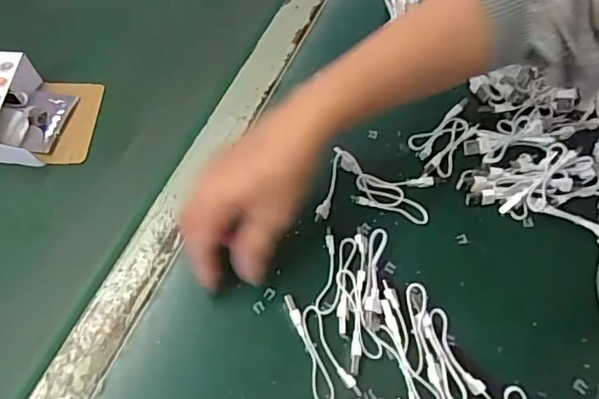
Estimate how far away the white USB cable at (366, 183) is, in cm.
43.1
